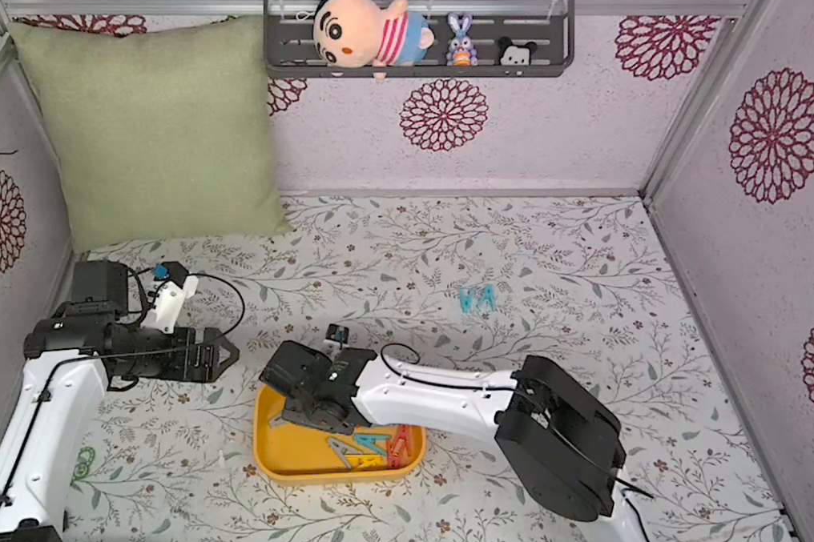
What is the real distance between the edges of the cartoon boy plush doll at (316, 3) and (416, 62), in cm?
17.0
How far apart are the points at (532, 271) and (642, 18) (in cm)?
46.9
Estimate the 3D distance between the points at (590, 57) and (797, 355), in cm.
58.2
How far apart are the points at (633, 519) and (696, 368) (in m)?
0.509
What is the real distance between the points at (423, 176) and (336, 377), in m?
0.689
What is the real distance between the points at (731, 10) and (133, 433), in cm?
116.8
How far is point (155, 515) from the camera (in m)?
0.839
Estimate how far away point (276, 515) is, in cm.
83.7
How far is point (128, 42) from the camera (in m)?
0.949
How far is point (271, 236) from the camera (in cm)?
116.2
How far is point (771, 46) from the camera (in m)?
0.950
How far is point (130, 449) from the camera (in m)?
0.903
